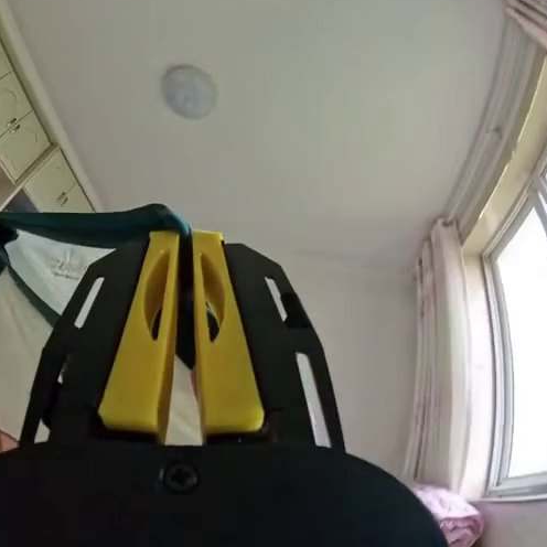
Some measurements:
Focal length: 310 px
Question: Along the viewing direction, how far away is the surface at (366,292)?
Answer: 428.0 cm or so.

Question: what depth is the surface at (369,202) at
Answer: The surface at (369,202) sits about 347.1 cm away.

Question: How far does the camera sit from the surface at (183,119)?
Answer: I'd say 287.2 cm.

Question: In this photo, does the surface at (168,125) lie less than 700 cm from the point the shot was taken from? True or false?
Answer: true

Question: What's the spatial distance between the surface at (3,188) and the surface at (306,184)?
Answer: Just about 383.9 cm.

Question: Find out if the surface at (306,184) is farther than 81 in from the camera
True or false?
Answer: true

